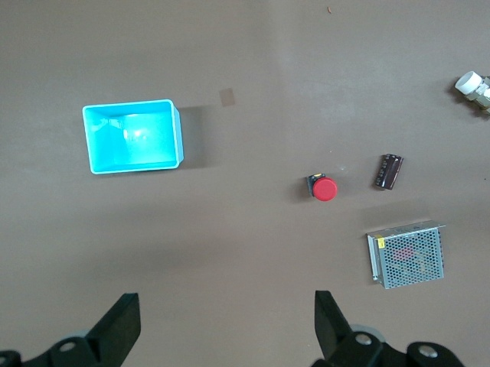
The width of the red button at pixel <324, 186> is 4.0 centimeters.
